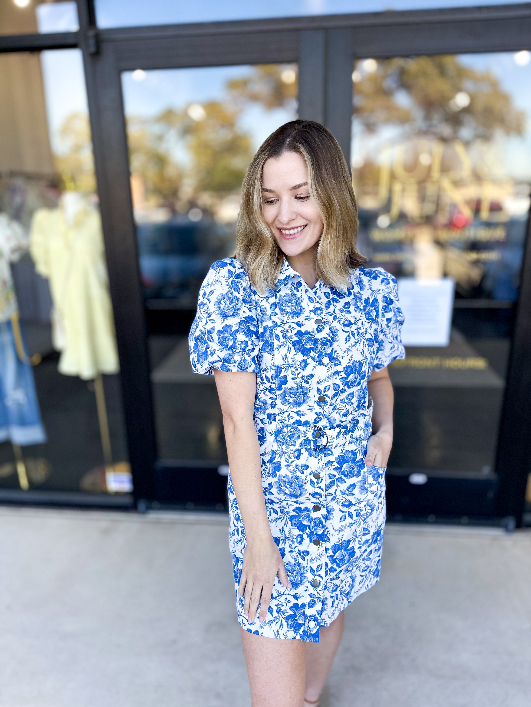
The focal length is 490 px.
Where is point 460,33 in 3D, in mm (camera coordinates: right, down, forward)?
(775, -1273, 1937)

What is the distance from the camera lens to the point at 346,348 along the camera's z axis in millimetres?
1133

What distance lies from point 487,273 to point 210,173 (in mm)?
6177

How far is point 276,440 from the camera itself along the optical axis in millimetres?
1162

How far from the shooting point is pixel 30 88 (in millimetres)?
2865

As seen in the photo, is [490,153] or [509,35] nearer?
[509,35]

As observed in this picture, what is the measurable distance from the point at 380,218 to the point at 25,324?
209 cm

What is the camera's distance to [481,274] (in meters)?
2.57

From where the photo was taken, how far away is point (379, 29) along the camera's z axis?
1.96m

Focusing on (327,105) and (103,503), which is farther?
(103,503)

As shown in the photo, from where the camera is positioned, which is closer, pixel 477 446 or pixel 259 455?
pixel 259 455

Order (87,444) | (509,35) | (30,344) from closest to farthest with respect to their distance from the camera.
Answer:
1. (509,35)
2. (30,344)
3. (87,444)

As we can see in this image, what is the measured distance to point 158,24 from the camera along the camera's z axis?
204 cm

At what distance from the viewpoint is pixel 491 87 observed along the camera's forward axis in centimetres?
280

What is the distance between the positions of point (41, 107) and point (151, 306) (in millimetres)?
2723

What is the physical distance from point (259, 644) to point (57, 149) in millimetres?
3024

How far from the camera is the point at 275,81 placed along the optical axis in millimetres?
4594

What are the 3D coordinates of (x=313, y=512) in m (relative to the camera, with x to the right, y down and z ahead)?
(0.12, 0.39, 1.19)

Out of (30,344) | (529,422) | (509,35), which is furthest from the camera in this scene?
(30,344)

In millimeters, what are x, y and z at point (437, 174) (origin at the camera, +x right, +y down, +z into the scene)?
(975, -1017, 2768)

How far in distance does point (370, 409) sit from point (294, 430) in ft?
0.82

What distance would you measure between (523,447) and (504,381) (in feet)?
1.10

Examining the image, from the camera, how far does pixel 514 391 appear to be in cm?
231
